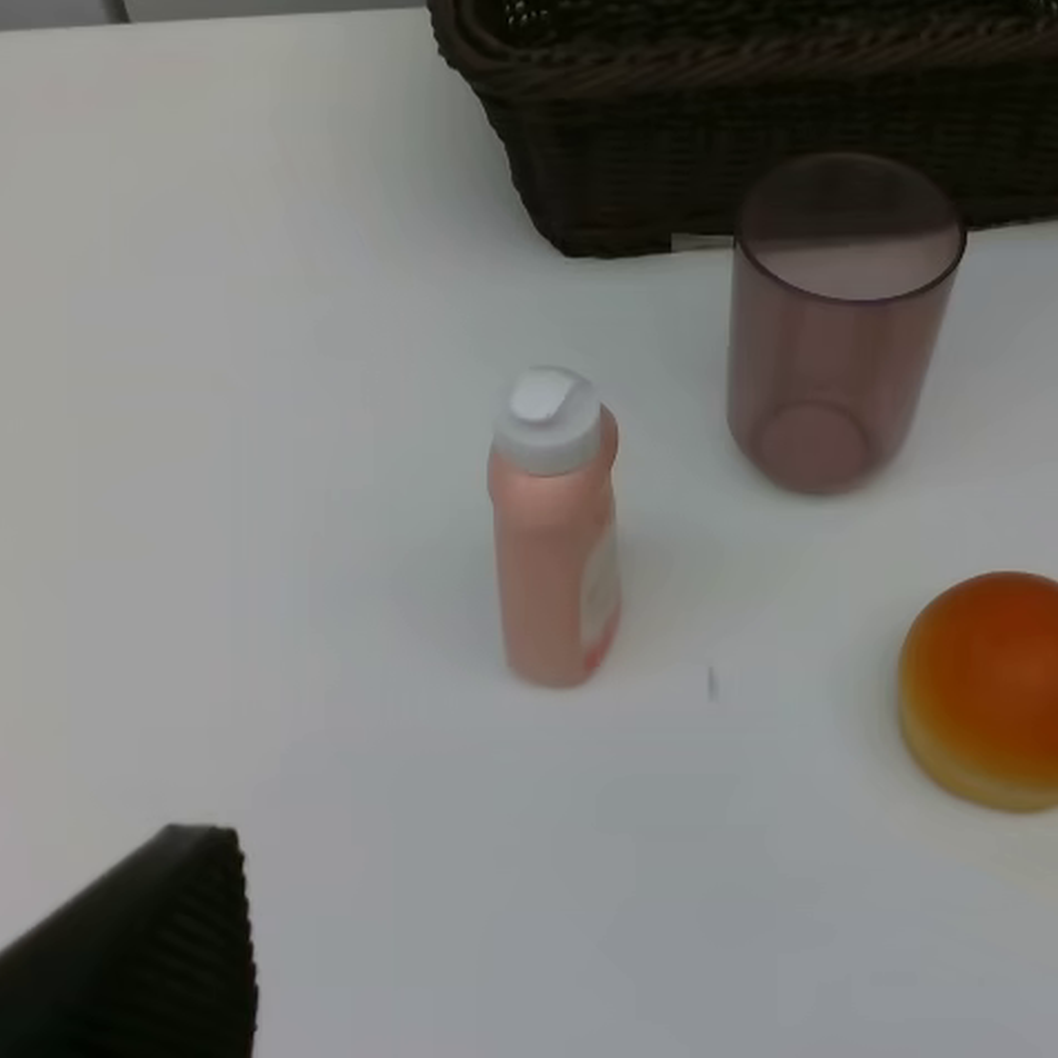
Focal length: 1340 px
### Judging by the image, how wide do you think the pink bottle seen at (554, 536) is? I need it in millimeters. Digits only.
33

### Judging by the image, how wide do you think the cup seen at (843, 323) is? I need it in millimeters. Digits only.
64

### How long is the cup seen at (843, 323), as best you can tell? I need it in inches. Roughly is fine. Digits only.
4

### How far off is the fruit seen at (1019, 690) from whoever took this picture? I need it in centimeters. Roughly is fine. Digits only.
37

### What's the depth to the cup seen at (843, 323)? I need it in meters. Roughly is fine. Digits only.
0.38

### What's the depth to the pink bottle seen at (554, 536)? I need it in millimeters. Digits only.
352

